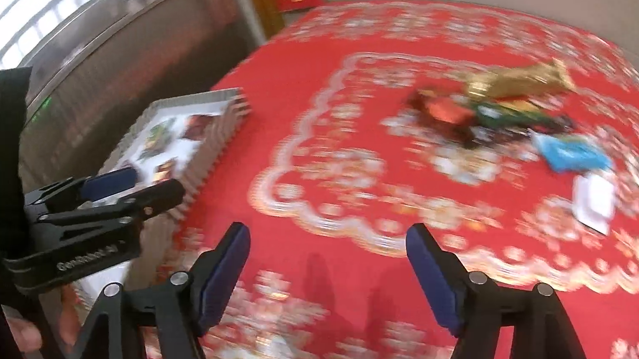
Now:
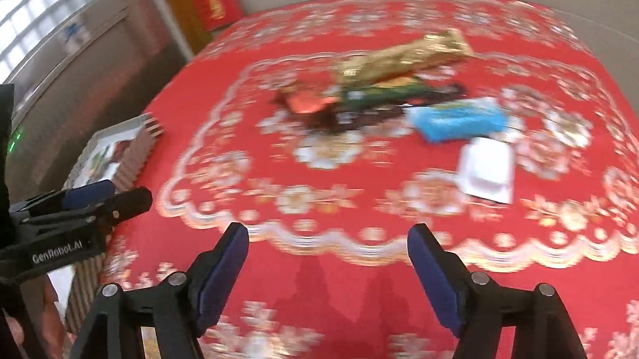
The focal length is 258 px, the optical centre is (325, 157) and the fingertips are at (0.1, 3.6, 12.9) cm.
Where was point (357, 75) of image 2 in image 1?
[487, 91]
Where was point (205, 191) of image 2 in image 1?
[324, 190]
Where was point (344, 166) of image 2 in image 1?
[485, 183]
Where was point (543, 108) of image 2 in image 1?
[624, 150]
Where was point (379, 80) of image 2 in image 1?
[501, 100]
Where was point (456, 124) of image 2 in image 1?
[578, 158]
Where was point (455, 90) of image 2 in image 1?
[567, 123]
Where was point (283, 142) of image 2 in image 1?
[418, 147]
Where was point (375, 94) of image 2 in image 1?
[509, 115]
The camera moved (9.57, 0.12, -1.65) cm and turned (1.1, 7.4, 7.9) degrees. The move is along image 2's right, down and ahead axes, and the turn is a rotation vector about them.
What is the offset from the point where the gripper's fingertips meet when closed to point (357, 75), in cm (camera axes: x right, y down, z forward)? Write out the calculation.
Match in image 1: (487, 91)
Lens distortion: too large to triangulate
Depth ≈ 27.4 cm
Right of the camera ≈ 3.5 cm
Down from the camera ≈ -9.0 cm
Offset = (right, down, depth) - fingertips = (3.5, -9.0, 27.4) - (0.1, 3.6, 12.9) = (3.4, -12.6, 14.5) cm
Between the fingers? no
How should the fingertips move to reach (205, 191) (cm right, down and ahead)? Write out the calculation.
Match in image 1: (324, 190)
Lens distortion: too large to triangulate
Depth ≈ 23.7 cm
Right of the camera ≈ -12.1 cm
Down from the camera ≈ 3.4 cm
Offset = (right, down, depth) - fingertips = (-12.1, 3.4, 23.7) - (0.1, 3.6, 12.9) = (-12.2, -0.2, 10.8) cm
Between the fingers? no
